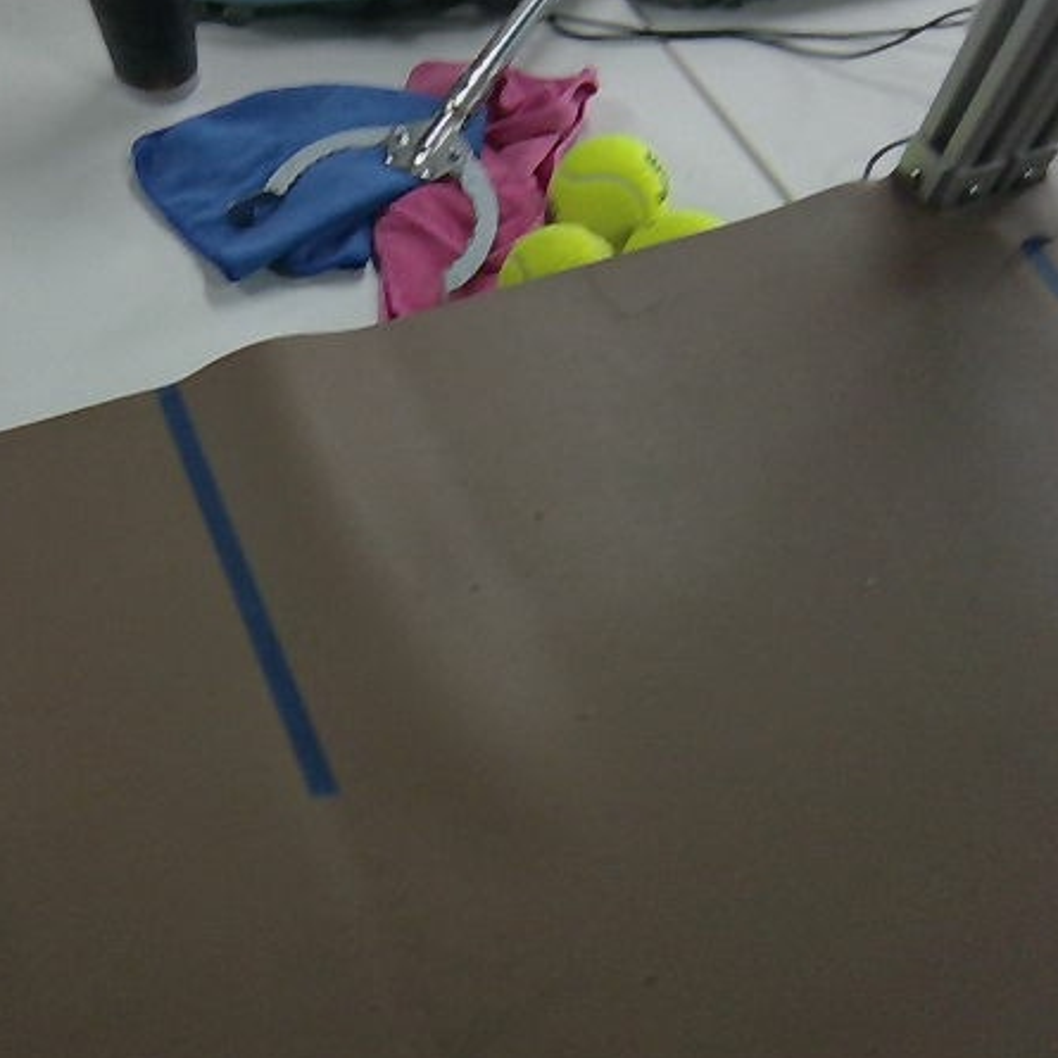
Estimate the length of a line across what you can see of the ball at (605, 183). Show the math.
Physical size ≈ 7.1 cm
Endpoints: (561, 163), (659, 208)
Size in pixels = √((659 − 561)² + (208 − 163)²) = 108 px
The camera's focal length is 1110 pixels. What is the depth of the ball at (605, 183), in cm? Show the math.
Distance = focal length × physical size ÷ size in pixels = 1110 × 7.1 ÷ 108 = 73.0 cm
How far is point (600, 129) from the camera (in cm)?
75.6
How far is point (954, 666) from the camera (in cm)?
42.8
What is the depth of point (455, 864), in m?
0.385
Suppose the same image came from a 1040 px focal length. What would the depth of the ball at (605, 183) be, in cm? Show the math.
Distance = focal length × physical size ÷ size in pixels = 1040 × 7.1 ÷ 108 = 68.4 cm
